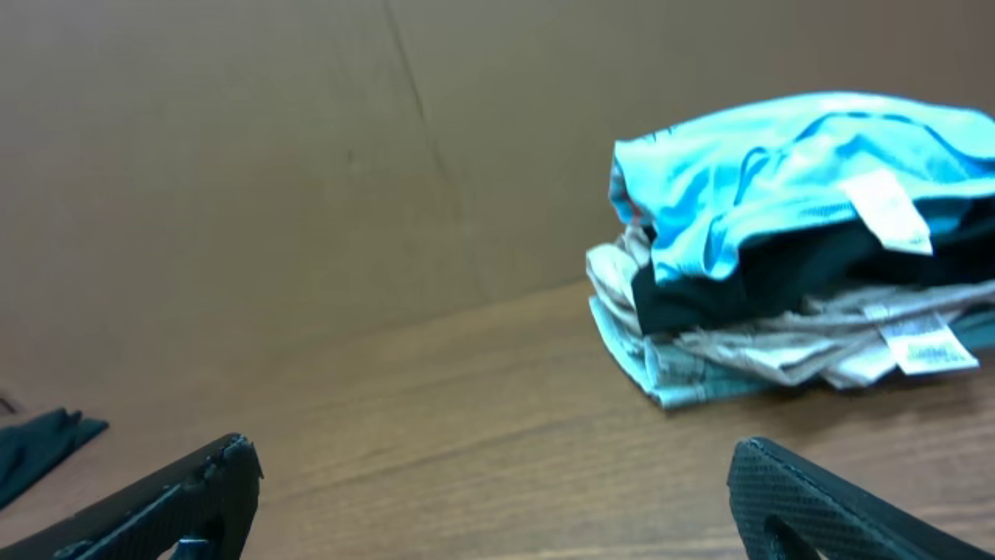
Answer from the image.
1. If the gripper had to move its fingertip point to the white tag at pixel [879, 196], what x, y, z displacement in inches along the camera axes (x right, y forward, z up) would that be?
[8.9, 7.8, 3.2]
